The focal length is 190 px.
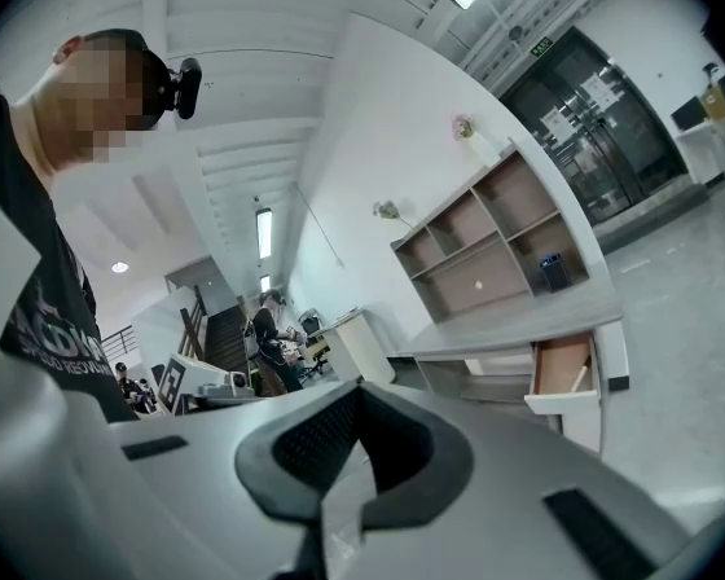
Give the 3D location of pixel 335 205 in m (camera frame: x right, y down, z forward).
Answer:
(-0.215, -0.690, 1.502)

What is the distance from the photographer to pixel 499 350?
489mm

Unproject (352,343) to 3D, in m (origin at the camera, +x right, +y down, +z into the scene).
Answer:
(-0.073, 0.407, 1.449)

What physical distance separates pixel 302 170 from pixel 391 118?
121.0 cm

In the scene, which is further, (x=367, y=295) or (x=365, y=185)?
(x=367, y=295)

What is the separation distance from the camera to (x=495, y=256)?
72.1 centimetres

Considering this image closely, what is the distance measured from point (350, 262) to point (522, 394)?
1.477m

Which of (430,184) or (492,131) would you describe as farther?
(430,184)

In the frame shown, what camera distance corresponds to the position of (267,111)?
98.2cm

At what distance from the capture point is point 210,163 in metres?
1.137

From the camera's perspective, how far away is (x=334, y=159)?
1273 millimetres

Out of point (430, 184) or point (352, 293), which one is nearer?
point (430, 184)

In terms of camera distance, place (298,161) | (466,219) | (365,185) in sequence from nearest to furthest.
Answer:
(466,219) < (365,185) < (298,161)

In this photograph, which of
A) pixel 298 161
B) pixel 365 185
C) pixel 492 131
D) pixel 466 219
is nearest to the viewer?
pixel 492 131

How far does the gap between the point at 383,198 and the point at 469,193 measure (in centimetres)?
55.2

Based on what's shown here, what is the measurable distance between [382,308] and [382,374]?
524 millimetres

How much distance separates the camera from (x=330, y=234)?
1.767 m

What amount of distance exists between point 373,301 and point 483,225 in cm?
108.3

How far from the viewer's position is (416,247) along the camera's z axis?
40.01 inches

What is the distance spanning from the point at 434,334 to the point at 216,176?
2004mm

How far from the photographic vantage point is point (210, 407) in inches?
5.20

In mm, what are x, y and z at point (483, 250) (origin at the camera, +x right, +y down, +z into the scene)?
(515, -166, 749)

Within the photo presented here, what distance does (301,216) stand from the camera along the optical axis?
2.140 m
